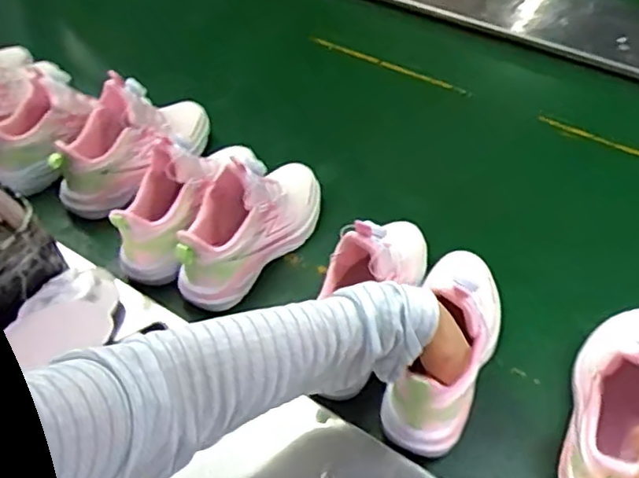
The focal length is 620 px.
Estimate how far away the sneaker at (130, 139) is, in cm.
85.9
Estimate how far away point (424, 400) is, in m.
0.578
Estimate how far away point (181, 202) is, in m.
0.709
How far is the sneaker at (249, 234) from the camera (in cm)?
75.6
